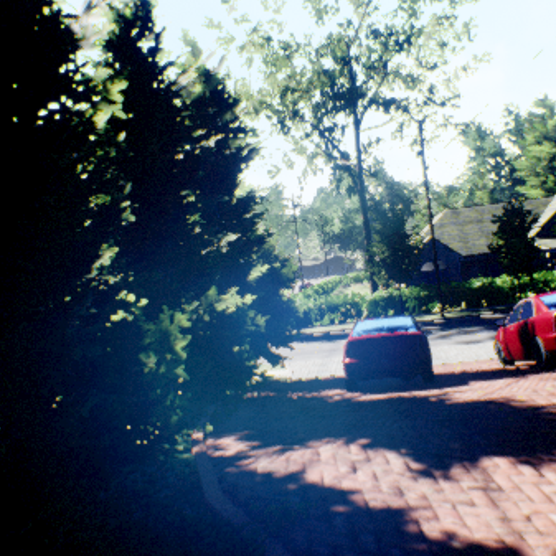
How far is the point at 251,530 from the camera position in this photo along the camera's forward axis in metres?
4.95

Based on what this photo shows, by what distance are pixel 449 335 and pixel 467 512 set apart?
68.4ft

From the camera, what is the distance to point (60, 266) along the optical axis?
7247 millimetres

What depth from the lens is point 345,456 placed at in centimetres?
664

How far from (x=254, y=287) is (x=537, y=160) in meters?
70.0

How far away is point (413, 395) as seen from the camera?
9901 mm

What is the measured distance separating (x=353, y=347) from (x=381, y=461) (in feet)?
16.4

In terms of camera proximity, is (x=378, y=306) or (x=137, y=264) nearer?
(x=137, y=264)

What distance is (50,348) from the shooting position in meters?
6.60

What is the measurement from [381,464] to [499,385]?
14.3ft

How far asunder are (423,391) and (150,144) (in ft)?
27.8

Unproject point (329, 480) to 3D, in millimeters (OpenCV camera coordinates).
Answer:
(589, 2232, 5970)

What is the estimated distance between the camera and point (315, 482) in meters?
5.99

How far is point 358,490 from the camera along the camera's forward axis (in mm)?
5595

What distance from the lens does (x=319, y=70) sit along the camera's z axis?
31963mm

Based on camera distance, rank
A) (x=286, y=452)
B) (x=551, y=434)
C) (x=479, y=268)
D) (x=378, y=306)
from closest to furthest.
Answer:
1. (x=551, y=434)
2. (x=286, y=452)
3. (x=378, y=306)
4. (x=479, y=268)

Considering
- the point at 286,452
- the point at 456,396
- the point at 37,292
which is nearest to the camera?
the point at 286,452

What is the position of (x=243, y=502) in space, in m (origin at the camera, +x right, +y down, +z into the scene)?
(-0.34, 2.35, 5.78)

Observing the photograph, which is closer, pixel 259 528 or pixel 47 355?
pixel 259 528

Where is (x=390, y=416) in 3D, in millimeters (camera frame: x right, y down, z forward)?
(1770, 2141, 8233)

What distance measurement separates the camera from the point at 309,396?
11733mm

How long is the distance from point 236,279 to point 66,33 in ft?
36.0

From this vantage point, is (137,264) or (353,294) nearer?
(137,264)
